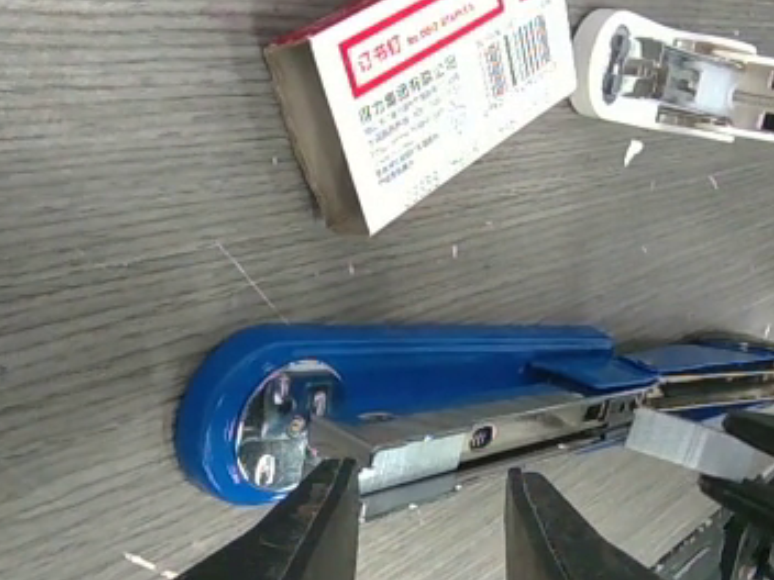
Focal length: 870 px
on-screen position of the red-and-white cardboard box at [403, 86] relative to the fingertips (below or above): above
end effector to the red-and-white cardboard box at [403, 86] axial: 0.059 m
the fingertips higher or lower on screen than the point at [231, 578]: higher
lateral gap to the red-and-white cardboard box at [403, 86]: 0.005 m to the left
